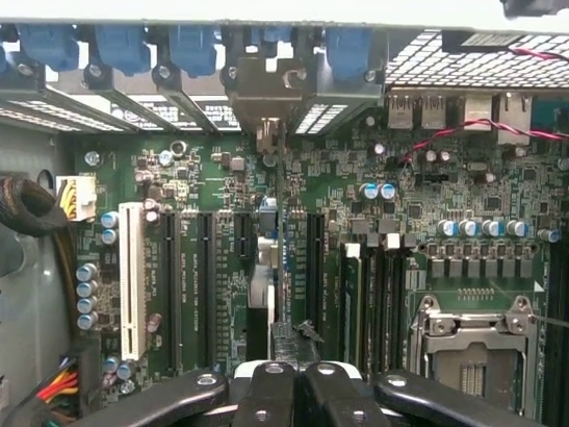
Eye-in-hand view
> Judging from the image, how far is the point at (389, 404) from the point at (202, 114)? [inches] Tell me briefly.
A string stretched from the point at (389, 404) to the point at (202, 114) would measure 5.1 in.
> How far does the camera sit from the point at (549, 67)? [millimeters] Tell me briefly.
From the lens, the point at (549, 67) is about 163 mm away.
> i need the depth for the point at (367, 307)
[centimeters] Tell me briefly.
The point at (367, 307) is at a depth of 23.6 cm.
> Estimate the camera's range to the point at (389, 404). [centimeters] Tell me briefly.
Measured from the camera, the point at (389, 404) is 9.5 cm away.
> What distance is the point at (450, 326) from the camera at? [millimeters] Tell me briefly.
The estimated depth of the point at (450, 326) from the camera is 241 mm.
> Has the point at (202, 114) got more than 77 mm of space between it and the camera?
yes
